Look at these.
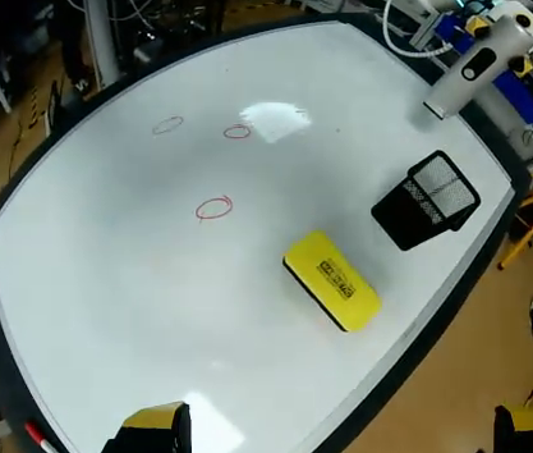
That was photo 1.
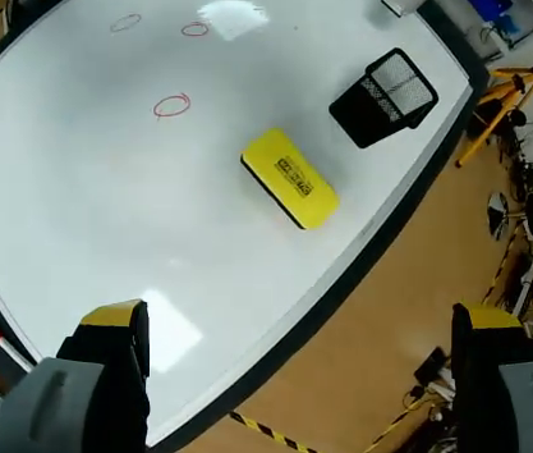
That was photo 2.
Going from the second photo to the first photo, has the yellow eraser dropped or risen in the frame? dropped
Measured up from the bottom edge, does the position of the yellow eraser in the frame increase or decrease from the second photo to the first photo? decrease
